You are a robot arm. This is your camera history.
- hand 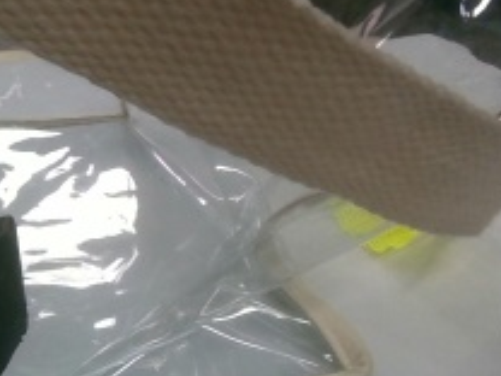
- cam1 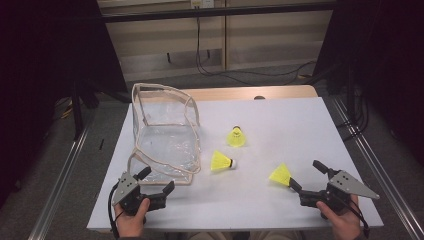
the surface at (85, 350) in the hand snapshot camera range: 6.7 inches
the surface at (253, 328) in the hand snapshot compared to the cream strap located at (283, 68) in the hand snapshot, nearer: The cream strap located at (283, 68) in the hand snapshot
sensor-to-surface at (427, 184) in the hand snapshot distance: 3.4 inches
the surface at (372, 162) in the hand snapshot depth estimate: 3.0 inches
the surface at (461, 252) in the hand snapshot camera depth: 10.8 inches
